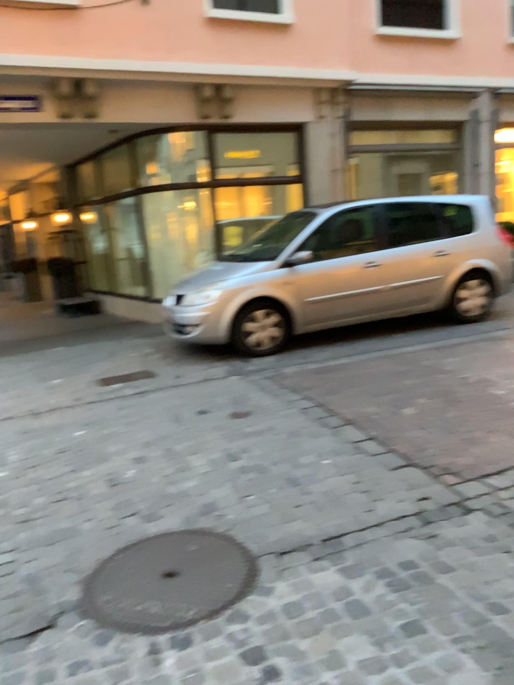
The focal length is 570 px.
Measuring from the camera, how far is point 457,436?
11.5ft

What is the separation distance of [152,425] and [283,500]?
151 centimetres

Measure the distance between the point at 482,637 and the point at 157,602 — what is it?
1.16 meters

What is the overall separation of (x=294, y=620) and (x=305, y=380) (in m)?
2.97

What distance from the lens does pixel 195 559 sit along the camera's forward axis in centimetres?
248

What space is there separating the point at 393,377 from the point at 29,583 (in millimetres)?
3225

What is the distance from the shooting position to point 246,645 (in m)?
1.92

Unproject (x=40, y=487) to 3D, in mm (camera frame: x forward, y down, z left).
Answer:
(3250, 863, 1224)

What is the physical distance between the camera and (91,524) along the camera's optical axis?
2818 millimetres

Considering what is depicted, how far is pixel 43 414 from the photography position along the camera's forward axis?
4.57 metres

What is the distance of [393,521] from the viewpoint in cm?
265

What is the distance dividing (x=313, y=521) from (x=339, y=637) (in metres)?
0.79

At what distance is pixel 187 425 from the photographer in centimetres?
406

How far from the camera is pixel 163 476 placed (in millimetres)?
3277

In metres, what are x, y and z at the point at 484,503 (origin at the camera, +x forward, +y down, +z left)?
(2.74, 0.81, -1.09)

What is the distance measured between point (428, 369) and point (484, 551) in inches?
103

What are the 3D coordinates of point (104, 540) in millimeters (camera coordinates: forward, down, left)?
(2680, 962, 709)

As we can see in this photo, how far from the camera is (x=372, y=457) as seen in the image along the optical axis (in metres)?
3.35
